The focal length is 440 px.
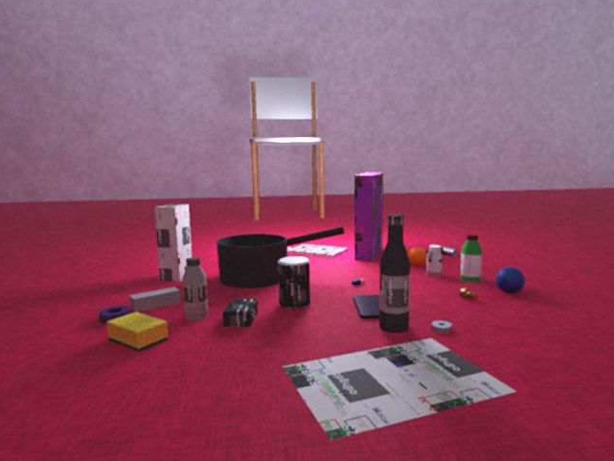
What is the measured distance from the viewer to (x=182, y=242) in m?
1.27

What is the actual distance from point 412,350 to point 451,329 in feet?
0.42

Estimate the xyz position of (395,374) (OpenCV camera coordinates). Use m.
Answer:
(0.141, 0.230, 0.698)

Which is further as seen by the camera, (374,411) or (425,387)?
(425,387)

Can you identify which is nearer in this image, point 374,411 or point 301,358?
point 374,411

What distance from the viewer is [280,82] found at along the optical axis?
109.19 inches

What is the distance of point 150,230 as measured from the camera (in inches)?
86.62

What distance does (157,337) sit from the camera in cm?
83.3

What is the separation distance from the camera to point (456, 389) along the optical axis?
647 millimetres

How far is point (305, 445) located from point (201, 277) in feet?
1.65

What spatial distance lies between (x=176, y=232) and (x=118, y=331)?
44.8 cm

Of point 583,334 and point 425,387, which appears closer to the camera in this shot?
point 425,387

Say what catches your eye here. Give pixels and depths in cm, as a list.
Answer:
- box (240, 312): 90.9 cm
- ball (510, 280): 105.9 cm
- bottle (194, 290): 94.8 cm

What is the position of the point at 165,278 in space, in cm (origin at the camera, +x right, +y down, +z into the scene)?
(-40.9, 13.9, 127.4)

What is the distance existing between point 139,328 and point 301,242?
0.55 metres

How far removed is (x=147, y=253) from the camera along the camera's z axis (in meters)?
1.66

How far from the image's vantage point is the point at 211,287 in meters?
1.20

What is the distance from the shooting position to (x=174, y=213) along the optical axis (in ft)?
4.04
